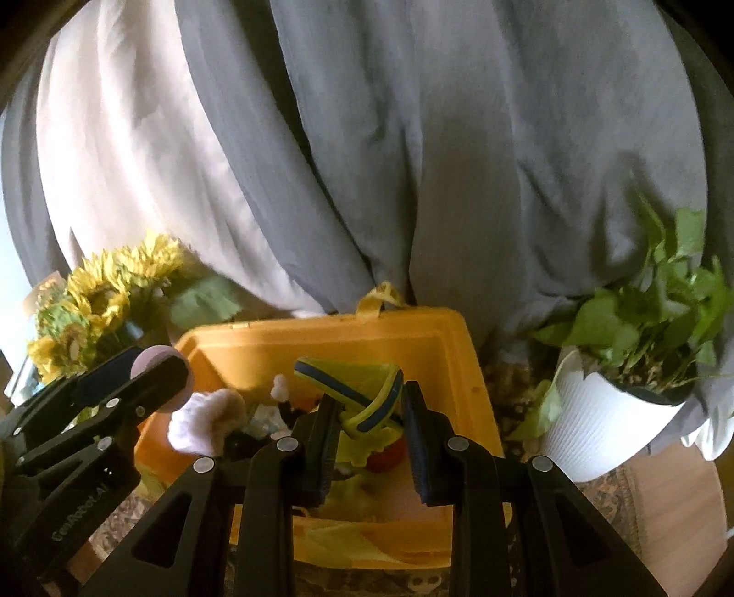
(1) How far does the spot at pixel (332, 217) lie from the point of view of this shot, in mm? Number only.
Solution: 262
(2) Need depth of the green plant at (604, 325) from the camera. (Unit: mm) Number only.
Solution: 121
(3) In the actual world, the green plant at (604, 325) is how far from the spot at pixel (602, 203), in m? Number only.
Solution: 0.158
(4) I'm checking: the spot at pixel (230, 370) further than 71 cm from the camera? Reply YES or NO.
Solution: NO
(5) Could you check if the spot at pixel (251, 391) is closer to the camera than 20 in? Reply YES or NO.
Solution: YES
